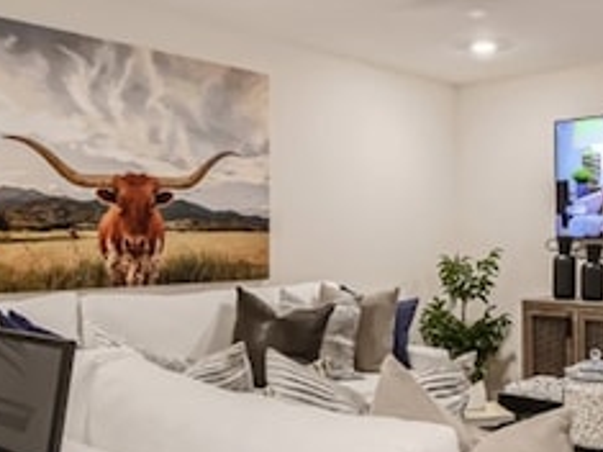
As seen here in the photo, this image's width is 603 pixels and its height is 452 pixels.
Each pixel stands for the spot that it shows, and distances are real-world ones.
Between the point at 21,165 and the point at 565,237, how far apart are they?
3.27 metres

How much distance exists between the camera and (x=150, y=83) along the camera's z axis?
13.7 feet

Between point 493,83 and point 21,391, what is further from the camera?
point 493,83

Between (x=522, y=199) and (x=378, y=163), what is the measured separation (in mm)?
1084

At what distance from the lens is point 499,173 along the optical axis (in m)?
5.59

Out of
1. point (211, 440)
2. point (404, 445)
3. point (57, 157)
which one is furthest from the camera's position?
point (57, 157)

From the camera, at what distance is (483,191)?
18.6 feet

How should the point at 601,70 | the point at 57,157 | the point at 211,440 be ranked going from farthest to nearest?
the point at 601,70 → the point at 57,157 → the point at 211,440

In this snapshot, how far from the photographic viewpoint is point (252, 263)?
14.8 ft

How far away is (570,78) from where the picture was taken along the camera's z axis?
17.0ft

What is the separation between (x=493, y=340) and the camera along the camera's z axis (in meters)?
5.14

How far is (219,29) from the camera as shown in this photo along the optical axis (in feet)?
14.6

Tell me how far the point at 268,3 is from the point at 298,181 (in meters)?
1.16

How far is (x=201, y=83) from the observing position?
172 inches

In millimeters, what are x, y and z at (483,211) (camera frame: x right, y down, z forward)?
(1363, -105, 5678)

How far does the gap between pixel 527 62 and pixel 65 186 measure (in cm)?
299

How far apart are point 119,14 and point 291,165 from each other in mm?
1288

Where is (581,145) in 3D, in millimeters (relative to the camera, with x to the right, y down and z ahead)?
(1864, -539, 5003)

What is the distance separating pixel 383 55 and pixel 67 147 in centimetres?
210

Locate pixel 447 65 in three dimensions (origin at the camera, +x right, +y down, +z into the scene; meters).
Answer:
(1.00, -1.08, 5.23)

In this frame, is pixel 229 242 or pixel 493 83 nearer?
pixel 229 242

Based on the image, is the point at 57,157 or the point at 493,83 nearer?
the point at 57,157

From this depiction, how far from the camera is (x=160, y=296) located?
395 centimetres
